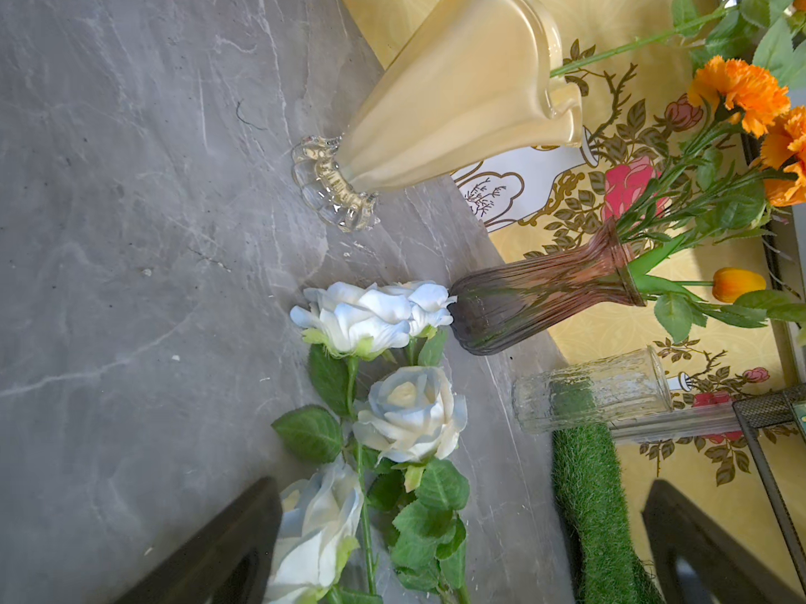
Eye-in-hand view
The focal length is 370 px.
What is the forward (approach-axis) distance from the jaw tips to the pale blue-white rose at x=411, y=425? Answer in meters.

The pale blue-white rose at x=411, y=425: 0.123 m.

What is the forward (approach-axis) distance from the jaw tips to the orange-yellow tulip at x=733, y=281? Answer in meters.

The orange-yellow tulip at x=733, y=281: 0.273 m.

What is the forward (approach-axis) distance from the jaw tips to the green stem at x=718, y=13? Answer in meters.

The green stem at x=718, y=13: 0.337 m.

How far should you strafe to line up with the pale blue-white rose at x=411, y=425? Answer in meters.

That's 0.031 m left.

